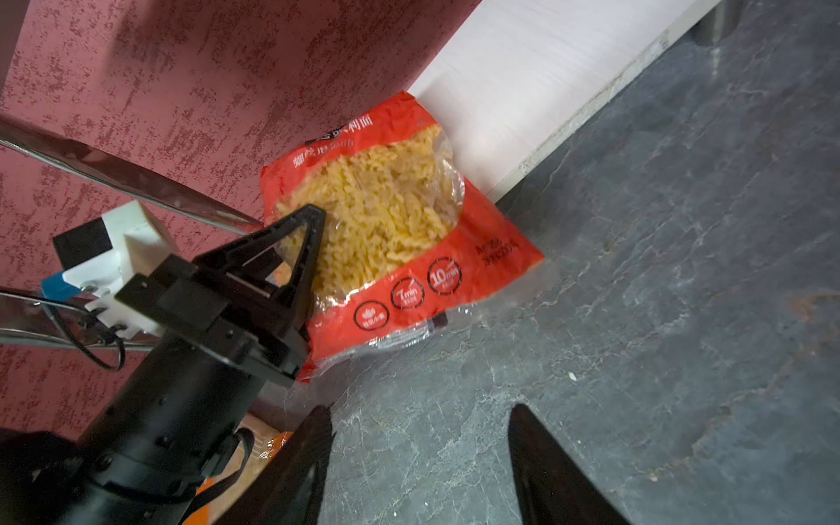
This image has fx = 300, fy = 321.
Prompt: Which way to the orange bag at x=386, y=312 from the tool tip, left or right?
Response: Left.

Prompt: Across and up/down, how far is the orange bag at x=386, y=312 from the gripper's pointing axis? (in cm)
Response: Left by 1.6 cm, down by 2.5 cm.

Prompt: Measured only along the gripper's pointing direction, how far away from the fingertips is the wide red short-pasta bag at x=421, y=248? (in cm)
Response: Roughly 11.1 cm.

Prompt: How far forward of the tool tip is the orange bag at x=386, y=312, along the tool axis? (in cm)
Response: Roughly 8.7 cm.

